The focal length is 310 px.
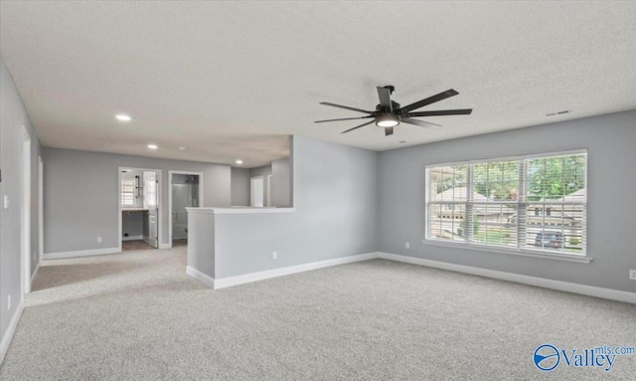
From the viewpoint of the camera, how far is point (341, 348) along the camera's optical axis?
255 centimetres

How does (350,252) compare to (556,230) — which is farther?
(350,252)

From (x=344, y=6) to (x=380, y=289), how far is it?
11.4ft

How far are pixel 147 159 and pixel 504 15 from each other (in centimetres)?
792

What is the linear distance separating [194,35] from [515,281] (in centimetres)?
517

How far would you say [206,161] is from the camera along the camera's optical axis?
860 centimetres

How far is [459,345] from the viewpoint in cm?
261

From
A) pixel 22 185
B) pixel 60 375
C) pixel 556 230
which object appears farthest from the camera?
pixel 556 230

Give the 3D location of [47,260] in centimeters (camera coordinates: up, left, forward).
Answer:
(-139, 542, 619)

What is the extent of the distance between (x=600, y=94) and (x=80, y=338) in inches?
219

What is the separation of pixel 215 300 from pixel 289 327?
1254mm

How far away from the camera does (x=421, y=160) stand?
5.96 meters

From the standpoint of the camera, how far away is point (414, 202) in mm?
6055

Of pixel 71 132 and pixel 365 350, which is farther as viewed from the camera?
pixel 71 132

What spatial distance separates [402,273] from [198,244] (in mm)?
3376

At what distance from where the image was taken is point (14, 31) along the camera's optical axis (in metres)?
2.05

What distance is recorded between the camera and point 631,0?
1.73 meters

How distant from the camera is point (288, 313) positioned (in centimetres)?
333

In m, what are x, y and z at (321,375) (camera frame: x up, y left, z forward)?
(-1.30, -0.02, 2.18)

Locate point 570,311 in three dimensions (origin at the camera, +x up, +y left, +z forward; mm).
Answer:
(-1338, -2792, 3412)

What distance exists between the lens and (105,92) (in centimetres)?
319

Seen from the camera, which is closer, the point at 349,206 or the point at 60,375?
the point at 60,375

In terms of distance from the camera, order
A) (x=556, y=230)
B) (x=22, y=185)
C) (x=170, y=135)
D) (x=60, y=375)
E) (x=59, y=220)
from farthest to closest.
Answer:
(x=59, y=220) → (x=170, y=135) → (x=556, y=230) → (x=22, y=185) → (x=60, y=375)
